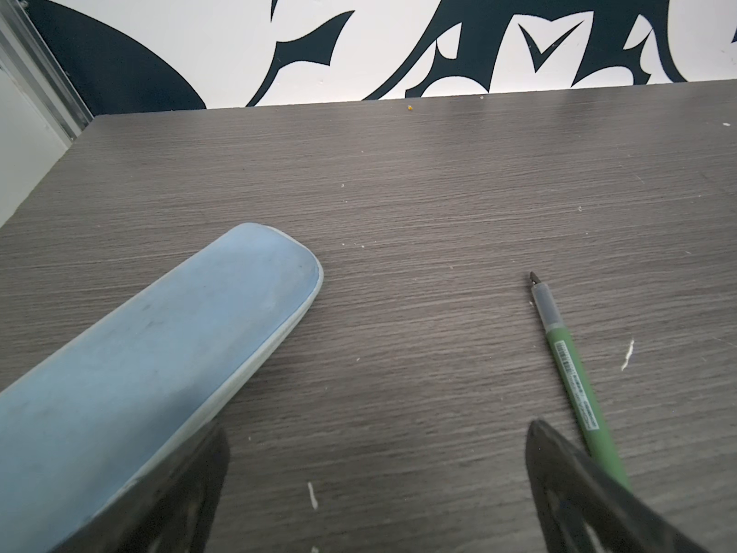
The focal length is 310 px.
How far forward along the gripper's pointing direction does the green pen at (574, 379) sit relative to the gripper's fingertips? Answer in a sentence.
The approach depth from the fingertips to the green pen at (574, 379) is about 5.9 cm.
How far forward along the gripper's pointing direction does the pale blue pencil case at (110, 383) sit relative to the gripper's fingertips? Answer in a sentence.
The approach depth from the fingertips to the pale blue pencil case at (110, 383) is about 3.4 cm.
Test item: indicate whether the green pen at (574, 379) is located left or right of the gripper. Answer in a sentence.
To reach the green pen at (574, 379), the hand has to go right.
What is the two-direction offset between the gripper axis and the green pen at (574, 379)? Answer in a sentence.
The alignment correction needed for the green pen at (574, 379) in the tool frame is 10.9 cm to the right and 3.7 cm down.
